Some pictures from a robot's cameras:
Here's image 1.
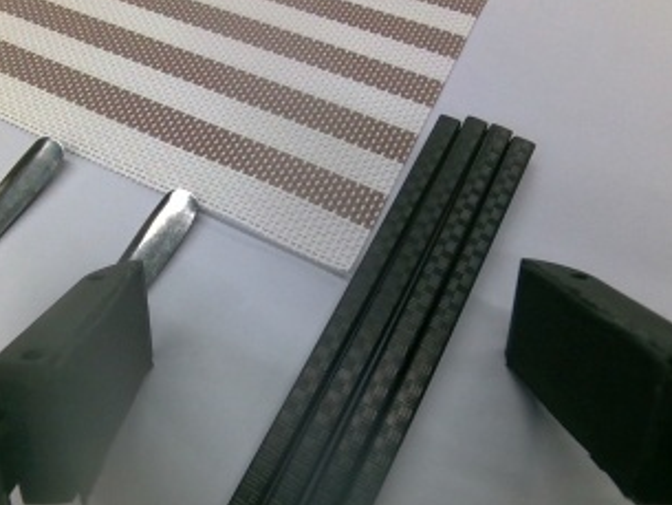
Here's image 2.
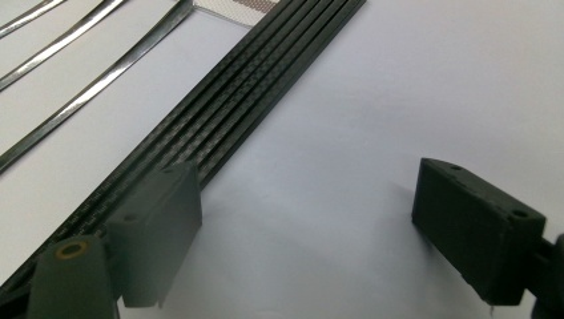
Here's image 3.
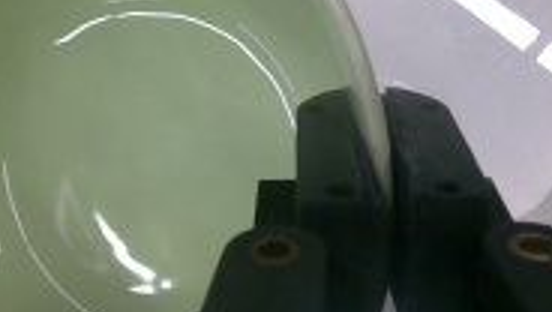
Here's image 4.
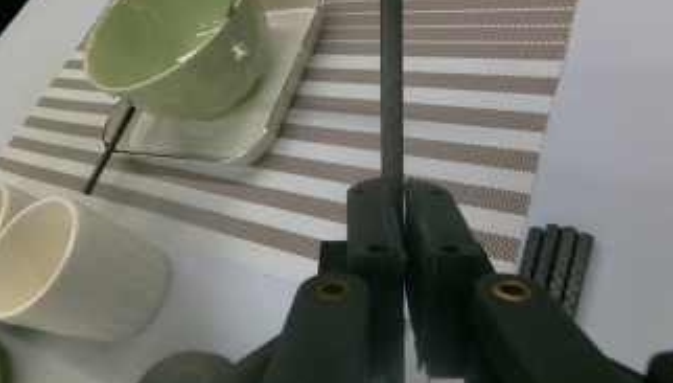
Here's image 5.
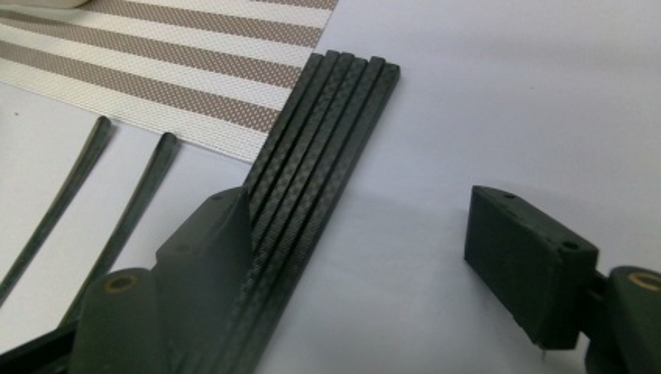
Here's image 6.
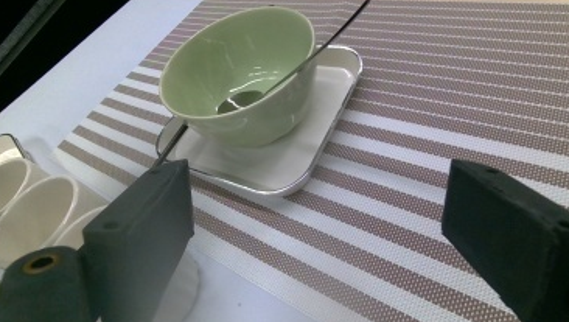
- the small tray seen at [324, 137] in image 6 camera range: 9.4 in
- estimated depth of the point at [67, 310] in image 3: 6.6 in
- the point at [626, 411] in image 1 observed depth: 2.6 in
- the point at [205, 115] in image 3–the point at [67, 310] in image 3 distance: 2.4 in
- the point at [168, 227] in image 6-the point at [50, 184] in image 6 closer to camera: the point at [168, 227] in image 6
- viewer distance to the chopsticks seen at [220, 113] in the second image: 4.9 in
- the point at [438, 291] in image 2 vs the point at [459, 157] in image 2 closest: the point at [438, 291] in image 2
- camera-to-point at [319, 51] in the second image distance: 5.7 in
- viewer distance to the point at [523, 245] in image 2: 2.3 in
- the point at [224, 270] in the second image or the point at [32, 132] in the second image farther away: the point at [32, 132] in the second image
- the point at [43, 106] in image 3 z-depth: 6.4 in
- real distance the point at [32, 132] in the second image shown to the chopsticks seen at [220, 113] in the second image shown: 3.3 in
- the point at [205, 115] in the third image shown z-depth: 6.2 in
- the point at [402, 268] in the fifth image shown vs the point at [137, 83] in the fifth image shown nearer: the point at [402, 268] in the fifth image shown
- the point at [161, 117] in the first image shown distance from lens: 5.2 in
